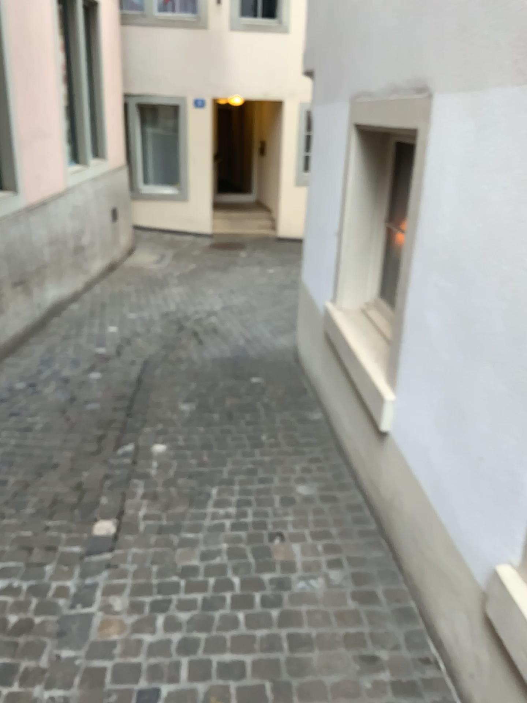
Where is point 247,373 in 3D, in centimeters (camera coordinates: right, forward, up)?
(-12, 473, -24)

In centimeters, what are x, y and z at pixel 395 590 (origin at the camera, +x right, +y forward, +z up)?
(51, 226, -94)

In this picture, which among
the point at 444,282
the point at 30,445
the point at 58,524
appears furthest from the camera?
the point at 30,445

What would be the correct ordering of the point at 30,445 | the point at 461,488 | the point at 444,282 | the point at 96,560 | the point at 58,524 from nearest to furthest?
the point at 461,488, the point at 444,282, the point at 96,560, the point at 58,524, the point at 30,445

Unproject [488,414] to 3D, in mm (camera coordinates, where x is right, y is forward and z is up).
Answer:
(639, 1681, -200)

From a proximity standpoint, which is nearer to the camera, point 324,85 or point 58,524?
point 58,524

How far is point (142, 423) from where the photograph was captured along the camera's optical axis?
3.81 meters

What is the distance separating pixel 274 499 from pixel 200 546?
1.67 feet

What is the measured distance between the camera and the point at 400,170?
3227mm

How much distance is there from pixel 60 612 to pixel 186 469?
1.15m

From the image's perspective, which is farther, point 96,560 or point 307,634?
point 96,560

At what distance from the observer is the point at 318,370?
426 cm

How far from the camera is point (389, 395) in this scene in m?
2.56

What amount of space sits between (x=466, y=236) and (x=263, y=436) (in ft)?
6.97

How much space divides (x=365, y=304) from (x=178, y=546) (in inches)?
68.6

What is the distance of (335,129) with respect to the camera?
3.98 meters

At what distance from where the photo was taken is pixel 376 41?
2.90m

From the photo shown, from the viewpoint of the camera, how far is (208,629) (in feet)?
6.88

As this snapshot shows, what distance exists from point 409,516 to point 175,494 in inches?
47.8

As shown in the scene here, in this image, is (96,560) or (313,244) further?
(313,244)

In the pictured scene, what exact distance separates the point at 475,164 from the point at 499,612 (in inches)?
49.2

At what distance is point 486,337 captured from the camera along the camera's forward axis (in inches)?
67.3

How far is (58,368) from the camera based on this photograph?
15.5 feet
